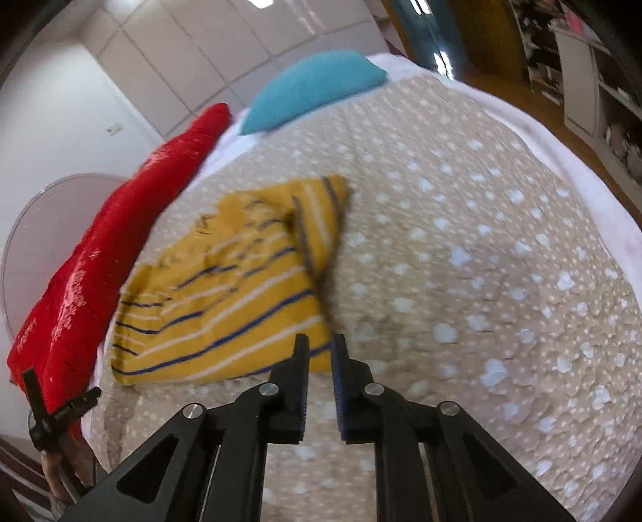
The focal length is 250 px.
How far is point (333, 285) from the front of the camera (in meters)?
0.230

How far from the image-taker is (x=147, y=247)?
1.907ft

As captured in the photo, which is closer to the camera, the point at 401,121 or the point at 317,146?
the point at 401,121

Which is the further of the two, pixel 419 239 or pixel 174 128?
pixel 174 128

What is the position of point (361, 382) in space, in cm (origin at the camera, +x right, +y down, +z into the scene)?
(1.6, 4.0, 8.4)

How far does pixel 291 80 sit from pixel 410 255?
0.649m

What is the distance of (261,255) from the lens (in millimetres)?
249

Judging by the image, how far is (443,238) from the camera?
0.199 m

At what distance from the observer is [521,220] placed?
0.537 feet

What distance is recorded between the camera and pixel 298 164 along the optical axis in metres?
0.404

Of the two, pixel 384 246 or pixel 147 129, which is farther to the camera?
pixel 147 129

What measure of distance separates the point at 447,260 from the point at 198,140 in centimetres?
110.6

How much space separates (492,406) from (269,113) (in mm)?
776

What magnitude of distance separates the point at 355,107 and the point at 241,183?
1.004 ft

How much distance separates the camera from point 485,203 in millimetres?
192

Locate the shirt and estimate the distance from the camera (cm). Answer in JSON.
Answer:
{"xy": [229, 306], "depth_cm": 23.9}

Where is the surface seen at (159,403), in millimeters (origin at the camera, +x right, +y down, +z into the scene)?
(-208, 169, 243)

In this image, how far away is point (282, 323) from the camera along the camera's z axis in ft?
0.652
